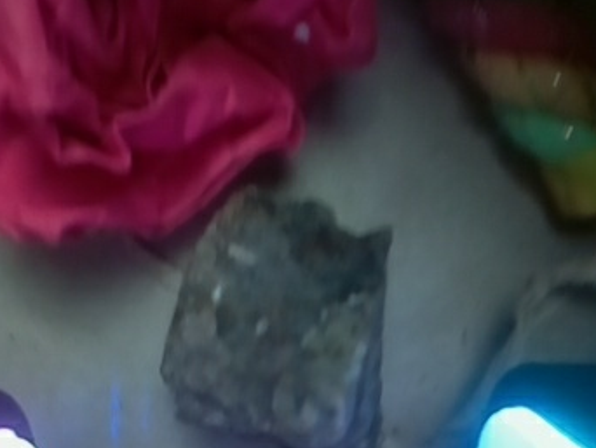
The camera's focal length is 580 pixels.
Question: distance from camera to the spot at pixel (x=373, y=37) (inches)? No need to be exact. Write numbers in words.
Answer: three inches

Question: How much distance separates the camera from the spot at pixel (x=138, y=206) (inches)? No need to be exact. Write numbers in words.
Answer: three inches

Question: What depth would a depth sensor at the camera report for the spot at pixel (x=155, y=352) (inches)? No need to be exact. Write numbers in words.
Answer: four inches

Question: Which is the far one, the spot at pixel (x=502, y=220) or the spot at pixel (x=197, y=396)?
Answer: the spot at pixel (x=502, y=220)

